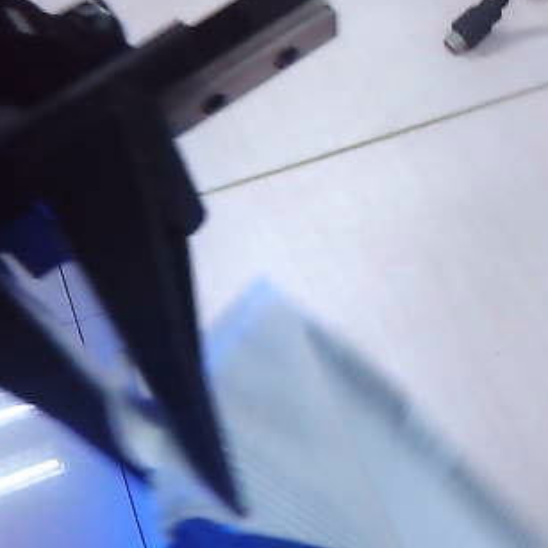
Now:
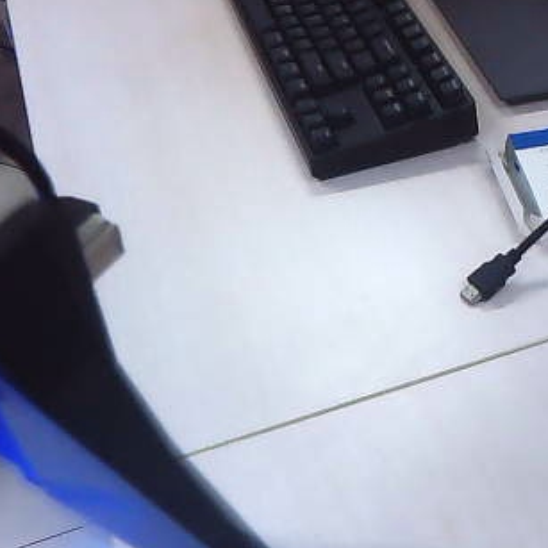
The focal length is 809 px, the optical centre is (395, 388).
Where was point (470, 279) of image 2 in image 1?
[455, 25]
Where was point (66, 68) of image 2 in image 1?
out of view
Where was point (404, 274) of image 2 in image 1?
[385, 21]
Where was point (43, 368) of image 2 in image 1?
moved
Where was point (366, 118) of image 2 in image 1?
out of view
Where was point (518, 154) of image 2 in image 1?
out of view
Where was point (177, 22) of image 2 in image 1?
out of view
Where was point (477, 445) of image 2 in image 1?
[463, 192]
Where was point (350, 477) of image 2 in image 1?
[338, 223]
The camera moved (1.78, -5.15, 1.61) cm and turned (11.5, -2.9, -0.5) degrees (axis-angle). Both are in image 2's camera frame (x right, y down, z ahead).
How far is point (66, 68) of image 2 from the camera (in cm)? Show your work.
Same point in image 1: out of view, so can't triangulate
Depth ≈ 72.2 cm
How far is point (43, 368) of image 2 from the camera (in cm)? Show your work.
Same point in image 1: it moved, so can't triangulate
Depth ≈ 14.0 cm
